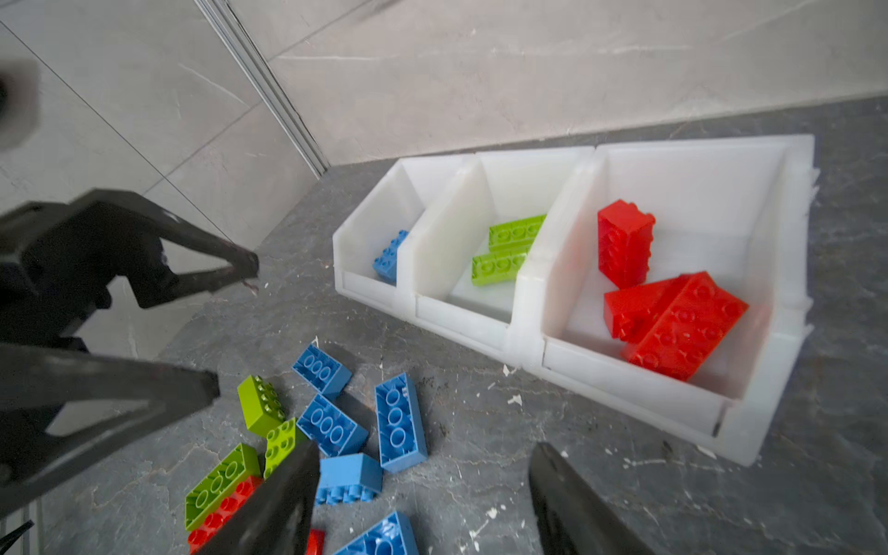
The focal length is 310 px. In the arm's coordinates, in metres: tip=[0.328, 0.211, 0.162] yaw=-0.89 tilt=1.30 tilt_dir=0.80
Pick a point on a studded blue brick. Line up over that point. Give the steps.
Studded blue brick: pixel (322, 371)
Where the gripper would land: (517, 538)
Gap right in the image ≈ -0.167 m
Gap up in the image ≈ 0.137 m
Image right, in the arm's axes = (cos(yaw), sin(yaw)) = (cos(-0.89), sin(-0.89)) = (0.629, -0.777)
Image up, in the arm's axes = (-sin(yaw), cos(yaw)) = (0.777, 0.629)
Move = gap right × image right + gap up × image up = -0.167 × (0.629, -0.777) + 0.137 × (0.777, 0.629) = (0.001, 0.216) m
New position = tip + move = (0.328, 0.211) + (0.001, 0.216) = (0.329, 0.427) m
Length of the move = √(0.001² + 0.216²) = 0.216 m
Lined up before moving (within 0.02 m)? 0.216 ≥ 0.02, so no
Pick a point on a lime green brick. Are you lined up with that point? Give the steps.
Lime green brick: pixel (238, 465)
Where the gripper would land: (517, 538)
Gap right in the image ≈ -0.244 m
Gap up in the image ≈ 0.064 m
Image right, in the arm's axes = (cos(yaw), sin(yaw)) = (cos(-0.89), sin(-0.89)) = (0.629, -0.777)
Image up, in the arm's axes = (-sin(yaw), cos(yaw)) = (0.777, 0.629)
Move = gap right × image right + gap up × image up = -0.244 × (0.629, -0.777) + 0.064 × (0.777, 0.629) = (-0.104, 0.230) m
New position = tip + move = (0.328, 0.211) + (-0.104, 0.230) = (0.224, 0.441) m
Length of the move = √((-0.104)² + 0.230²) = 0.252 m
Lined up (within 0.02 m)? 0.252 ≥ 0.02, so no
